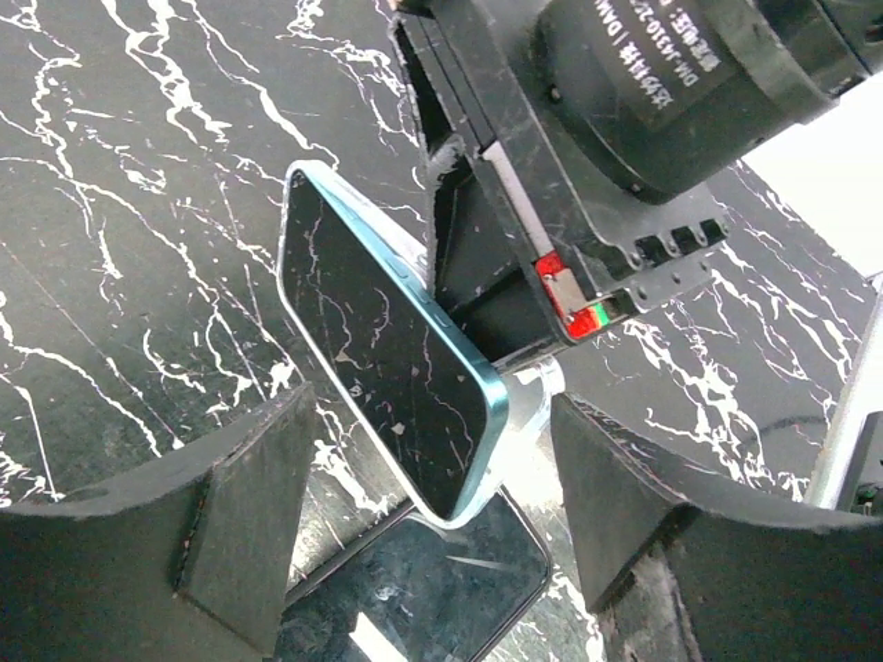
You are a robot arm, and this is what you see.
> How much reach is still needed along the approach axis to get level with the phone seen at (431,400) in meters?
Roughly 0.013 m
